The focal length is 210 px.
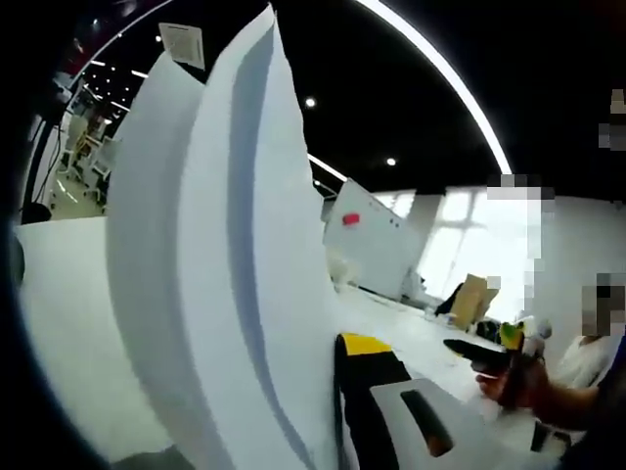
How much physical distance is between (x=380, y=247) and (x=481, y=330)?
103.0cm

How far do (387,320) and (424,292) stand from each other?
228.0 centimetres

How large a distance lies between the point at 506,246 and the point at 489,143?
1.275 meters

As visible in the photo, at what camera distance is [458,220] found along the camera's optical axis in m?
2.711

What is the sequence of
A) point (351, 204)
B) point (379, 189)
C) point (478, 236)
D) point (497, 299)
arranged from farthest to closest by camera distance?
1. point (379, 189)
2. point (478, 236)
3. point (497, 299)
4. point (351, 204)

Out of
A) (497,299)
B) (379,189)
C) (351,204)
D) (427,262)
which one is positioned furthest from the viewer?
(379,189)

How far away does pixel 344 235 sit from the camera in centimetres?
130.4

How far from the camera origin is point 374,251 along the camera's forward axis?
4.719 feet

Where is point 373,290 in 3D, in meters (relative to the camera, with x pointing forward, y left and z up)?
(1.488, -0.313, -0.405)

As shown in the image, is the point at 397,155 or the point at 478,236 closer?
the point at 478,236

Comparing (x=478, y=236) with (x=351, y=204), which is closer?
(x=351, y=204)

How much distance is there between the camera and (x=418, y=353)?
0.372 meters

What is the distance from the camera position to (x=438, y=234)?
292.6cm

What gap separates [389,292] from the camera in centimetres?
158.3

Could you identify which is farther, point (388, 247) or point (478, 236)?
point (478, 236)

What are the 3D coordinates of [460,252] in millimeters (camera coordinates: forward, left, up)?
(2484, -1805, -225)

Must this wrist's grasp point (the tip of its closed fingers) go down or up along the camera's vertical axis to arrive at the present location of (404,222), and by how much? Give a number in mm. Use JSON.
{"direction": "up", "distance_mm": 155}

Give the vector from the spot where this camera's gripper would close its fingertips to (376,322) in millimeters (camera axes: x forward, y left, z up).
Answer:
(422, -131, -197)

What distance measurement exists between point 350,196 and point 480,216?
2.307m

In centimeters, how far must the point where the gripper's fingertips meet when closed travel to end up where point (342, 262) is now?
77.1

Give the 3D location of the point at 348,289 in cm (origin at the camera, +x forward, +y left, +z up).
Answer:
(108.7, -9.4, -28.7)

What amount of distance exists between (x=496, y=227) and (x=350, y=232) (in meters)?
2.235

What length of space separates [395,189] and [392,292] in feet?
10.397

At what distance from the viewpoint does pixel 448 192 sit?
307.2cm

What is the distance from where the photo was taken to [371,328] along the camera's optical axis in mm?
459

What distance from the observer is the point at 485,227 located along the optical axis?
2.267 metres
